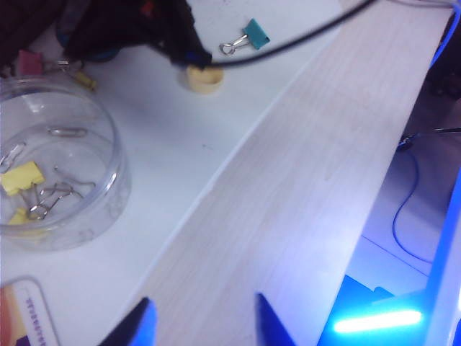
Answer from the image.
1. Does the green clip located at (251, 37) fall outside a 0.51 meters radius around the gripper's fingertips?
no
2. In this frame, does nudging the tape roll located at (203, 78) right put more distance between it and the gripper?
no
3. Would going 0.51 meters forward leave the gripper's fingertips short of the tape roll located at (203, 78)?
no
